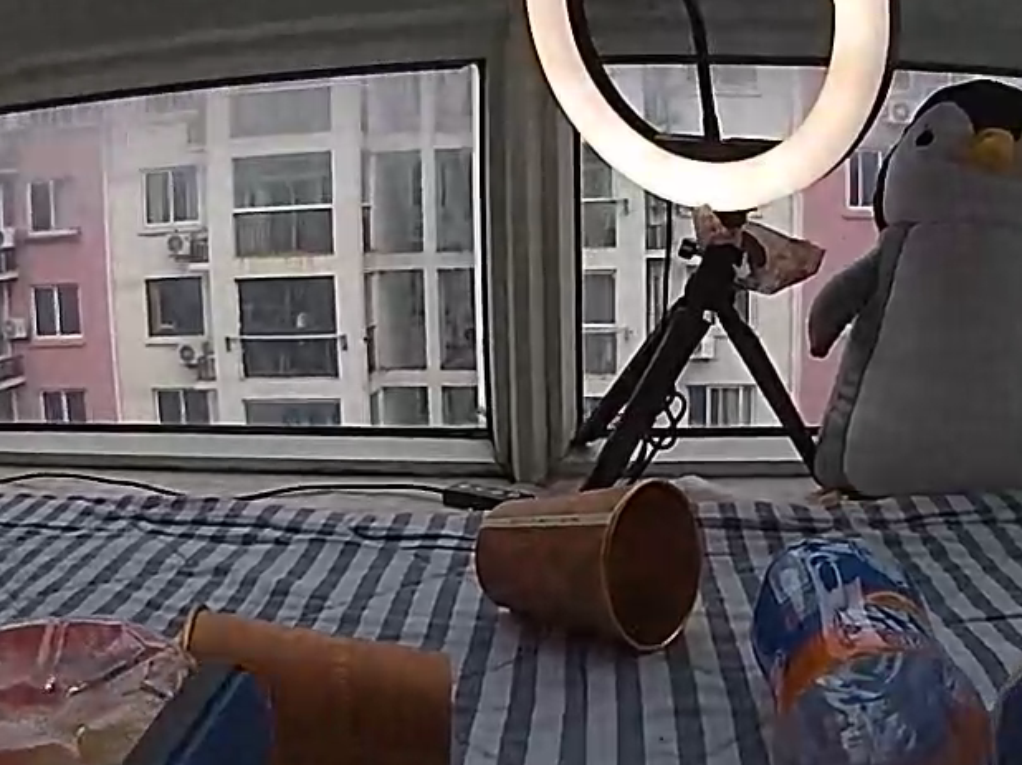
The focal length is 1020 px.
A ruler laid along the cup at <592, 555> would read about 10 cm.
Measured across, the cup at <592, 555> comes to 6 cm.
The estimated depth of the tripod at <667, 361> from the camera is 63 cm.
